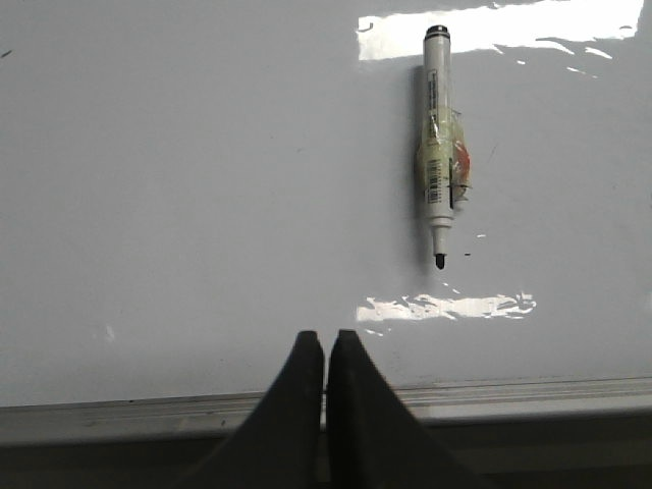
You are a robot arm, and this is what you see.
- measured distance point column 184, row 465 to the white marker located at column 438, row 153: 211 mm
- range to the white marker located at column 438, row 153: 266 mm
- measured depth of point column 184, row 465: 265 mm
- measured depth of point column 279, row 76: 303 mm
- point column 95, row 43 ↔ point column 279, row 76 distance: 114 mm
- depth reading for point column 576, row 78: 301 mm
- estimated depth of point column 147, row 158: 293 mm
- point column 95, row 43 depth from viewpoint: 307 mm
